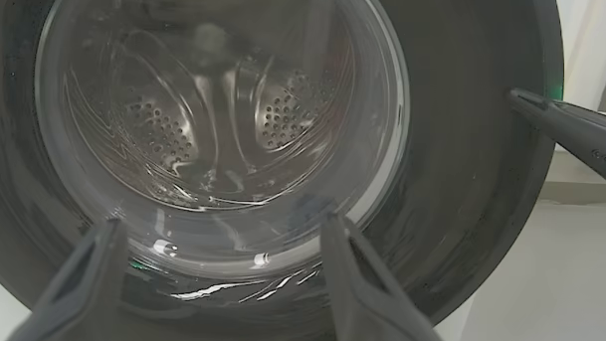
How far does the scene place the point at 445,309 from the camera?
1.391ft

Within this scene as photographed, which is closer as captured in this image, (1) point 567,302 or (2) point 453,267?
(2) point 453,267

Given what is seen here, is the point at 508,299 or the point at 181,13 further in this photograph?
the point at 508,299

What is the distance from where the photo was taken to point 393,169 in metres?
0.43

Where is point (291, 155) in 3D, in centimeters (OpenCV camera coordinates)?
(-1.1, -1.3, 47.8)

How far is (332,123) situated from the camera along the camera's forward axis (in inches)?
18.15

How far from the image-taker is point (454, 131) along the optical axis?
1.315 ft

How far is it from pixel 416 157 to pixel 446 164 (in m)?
0.02

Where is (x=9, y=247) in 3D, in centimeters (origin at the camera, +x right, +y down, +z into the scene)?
(-25.8, 6.9, 39.8)

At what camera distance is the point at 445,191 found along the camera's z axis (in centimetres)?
41.2

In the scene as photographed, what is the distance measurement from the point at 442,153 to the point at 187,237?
0.25 m

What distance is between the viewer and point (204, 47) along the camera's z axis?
43.3 centimetres

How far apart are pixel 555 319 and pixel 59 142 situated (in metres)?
0.98

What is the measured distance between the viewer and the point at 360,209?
452mm

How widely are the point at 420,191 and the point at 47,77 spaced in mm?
331

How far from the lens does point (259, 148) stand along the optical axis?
0.48 meters

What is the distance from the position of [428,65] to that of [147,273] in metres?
0.31

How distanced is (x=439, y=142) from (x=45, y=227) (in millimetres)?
345

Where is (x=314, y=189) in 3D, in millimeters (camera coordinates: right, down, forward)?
(12, 20, 479)

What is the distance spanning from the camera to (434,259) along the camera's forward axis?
16.55 inches

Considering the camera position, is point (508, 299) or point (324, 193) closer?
point (324, 193)
